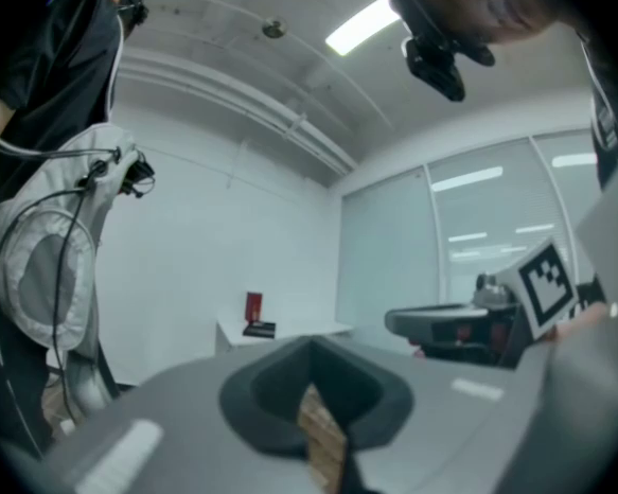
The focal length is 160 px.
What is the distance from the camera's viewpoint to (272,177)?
182.5 centimetres

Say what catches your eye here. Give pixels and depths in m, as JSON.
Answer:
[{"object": "tray", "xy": [258, 331], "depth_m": 0.989}]

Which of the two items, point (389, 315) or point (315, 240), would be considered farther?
point (315, 240)

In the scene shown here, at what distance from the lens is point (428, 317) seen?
11.2 cm

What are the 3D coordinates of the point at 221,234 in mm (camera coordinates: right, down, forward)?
(-809, -119, 1370)

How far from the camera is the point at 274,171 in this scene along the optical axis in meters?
1.847

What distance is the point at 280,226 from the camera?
1794 millimetres

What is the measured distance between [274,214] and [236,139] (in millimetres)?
991

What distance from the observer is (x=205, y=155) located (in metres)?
1.327

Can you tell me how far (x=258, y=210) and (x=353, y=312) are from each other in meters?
1.485

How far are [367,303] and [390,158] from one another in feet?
5.538

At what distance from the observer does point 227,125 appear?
4.908 feet

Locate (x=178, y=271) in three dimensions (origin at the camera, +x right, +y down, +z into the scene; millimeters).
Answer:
(-1070, 191, 1091)

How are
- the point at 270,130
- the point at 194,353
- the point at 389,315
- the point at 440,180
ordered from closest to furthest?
the point at 389,315 < the point at 194,353 < the point at 440,180 < the point at 270,130

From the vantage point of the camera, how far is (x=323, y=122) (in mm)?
2141

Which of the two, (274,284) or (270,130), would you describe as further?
(270,130)

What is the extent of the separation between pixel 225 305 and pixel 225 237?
0.624 meters

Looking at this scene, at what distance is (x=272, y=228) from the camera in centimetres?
173.1
